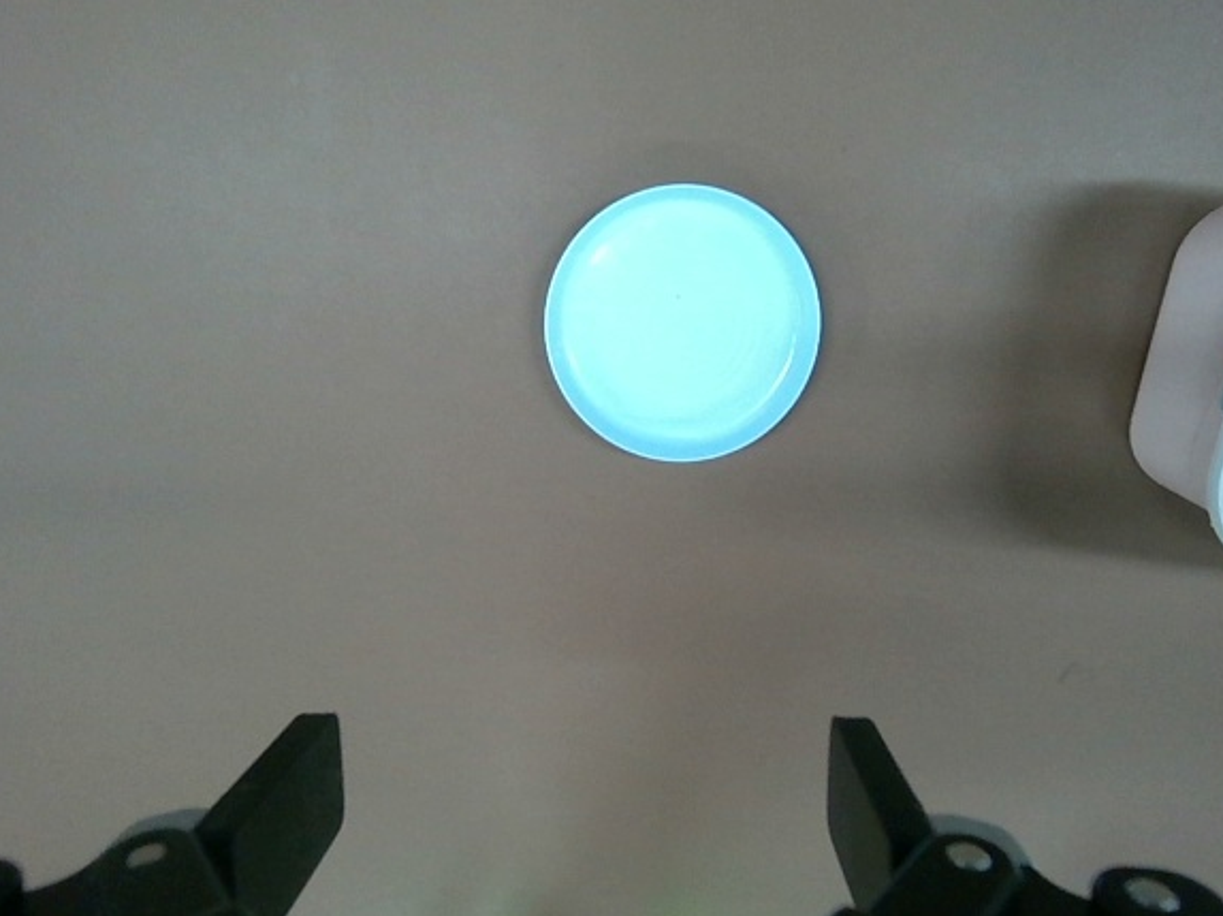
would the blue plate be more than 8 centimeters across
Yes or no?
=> Yes.
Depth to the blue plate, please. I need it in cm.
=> 56.7
